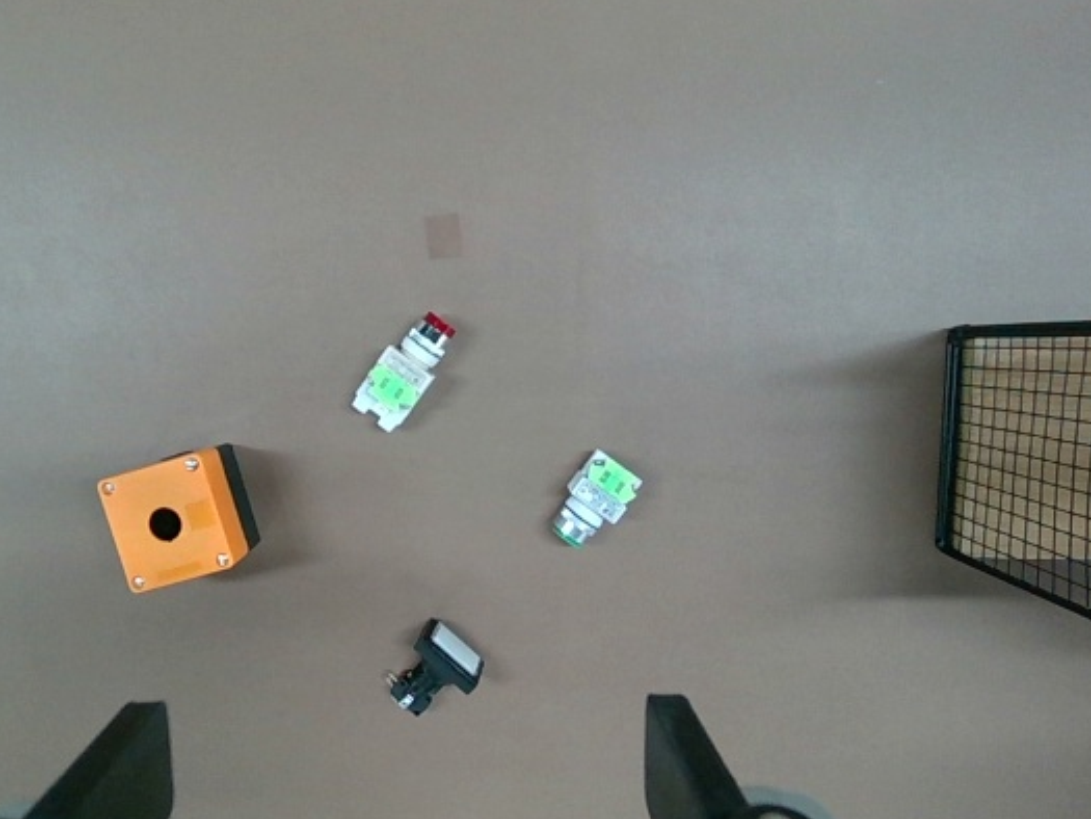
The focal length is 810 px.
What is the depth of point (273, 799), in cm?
59.4
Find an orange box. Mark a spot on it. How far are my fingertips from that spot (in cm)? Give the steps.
Where the fingertips would meet: at (413, 716), depth ≈ 16.4 cm
Orange box: at (177, 512), depth ≈ 50.2 cm
Ahead = object depth − fingertip depth = 50.2 − 16.4 = 33.8 cm
Right of the fingertips ≈ -16.8 cm
Down from the fingertips ≈ 0.0 cm
Total distance = √(ahead² + right² + down²) = √(33.8² + (-16.8)² + 0.0²) = 37.7 cm
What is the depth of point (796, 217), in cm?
54.4
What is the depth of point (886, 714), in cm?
57.4
